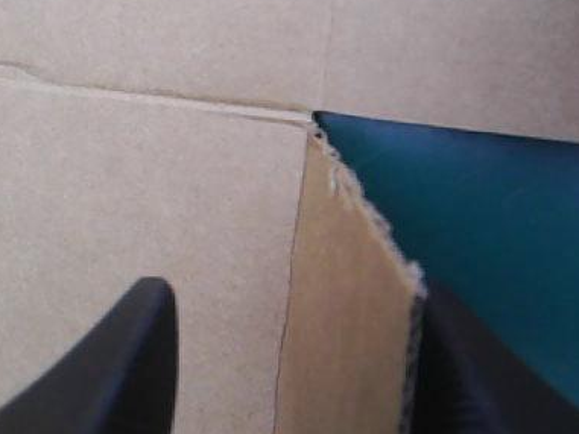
[request] The surface at 158,305 and the surface at 493,211: distance? In centimeters, please.
[reply] 7.9 centimeters
[request] What's the length of the vector from the surface at 462,220 to the surface at 532,367? In centimeters, please.
[reply] 3.3 centimeters
[request] Is it the surface at 493,211 or the surface at 158,305 that's closer to the camera?
[reply] the surface at 158,305
[request] Which has the larger distance to the camera, the surface at 23,58 or the surface at 468,231?
[reply] the surface at 23,58
[request] Give me the range from the camera to the surface at 313,6. In centimeters, please.
[reply] 16.3 centimeters
